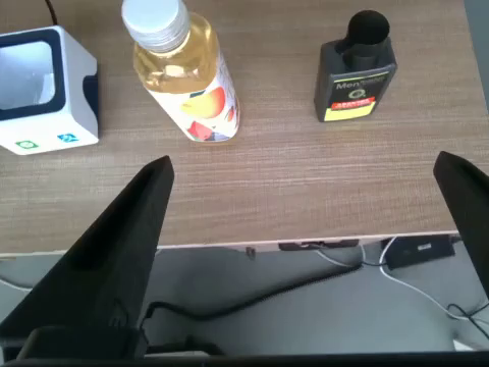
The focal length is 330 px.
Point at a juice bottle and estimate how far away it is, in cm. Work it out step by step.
Pixel: (180, 75)
Edges: (141, 81), (222, 54)
Size in pixels = √((222 - 141)² + (81 - 54)²) = 85 px
True size ≈ 6.2 cm
Distance from the camera = focal length × true size / size in pixels = 330 × 6.2 / 85 = 24.1 cm
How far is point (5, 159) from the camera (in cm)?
38.1
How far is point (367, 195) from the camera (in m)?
0.355
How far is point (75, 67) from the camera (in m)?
0.350
